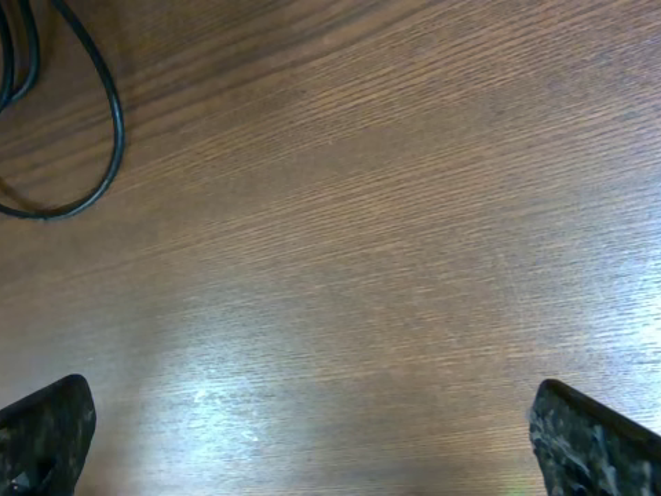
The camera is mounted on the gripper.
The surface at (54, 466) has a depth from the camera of 3.2 inches.
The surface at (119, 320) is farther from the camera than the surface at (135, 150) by 1.9 inches.
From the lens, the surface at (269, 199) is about 10.1 inches away.
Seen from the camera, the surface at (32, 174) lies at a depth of 11.7 inches.
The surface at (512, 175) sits 8.6 inches from the camera.
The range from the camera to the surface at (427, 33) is 8.2 inches.
